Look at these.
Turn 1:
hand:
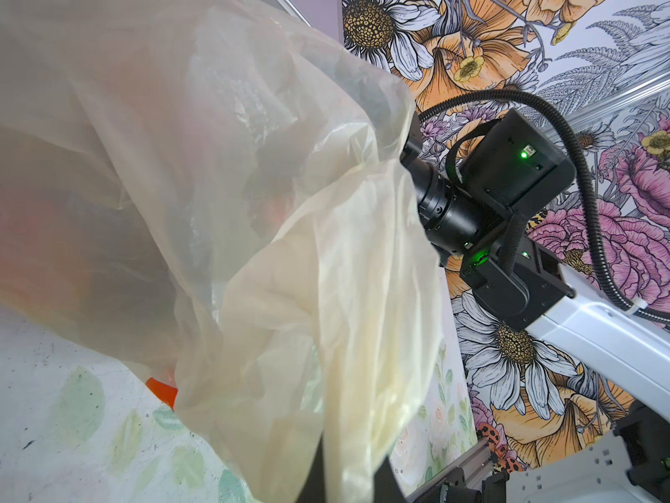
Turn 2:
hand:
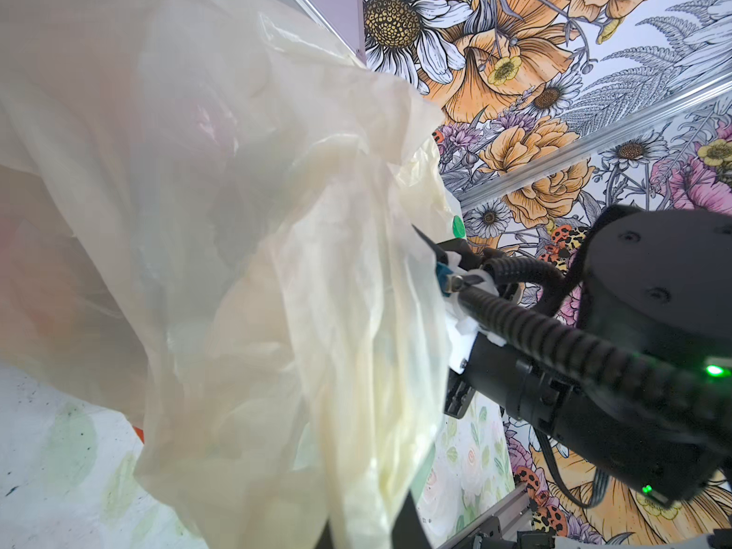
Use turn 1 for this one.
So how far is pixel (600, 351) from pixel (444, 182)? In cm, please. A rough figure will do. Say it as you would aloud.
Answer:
Twenty centimetres
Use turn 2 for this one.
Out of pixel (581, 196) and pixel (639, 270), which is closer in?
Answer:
Pixel (639, 270)
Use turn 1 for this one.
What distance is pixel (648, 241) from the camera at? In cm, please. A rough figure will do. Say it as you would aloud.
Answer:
Sixty-one centimetres
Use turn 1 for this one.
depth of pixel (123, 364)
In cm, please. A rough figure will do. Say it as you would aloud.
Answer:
Twenty-four centimetres
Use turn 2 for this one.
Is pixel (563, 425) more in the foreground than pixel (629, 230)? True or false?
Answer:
False
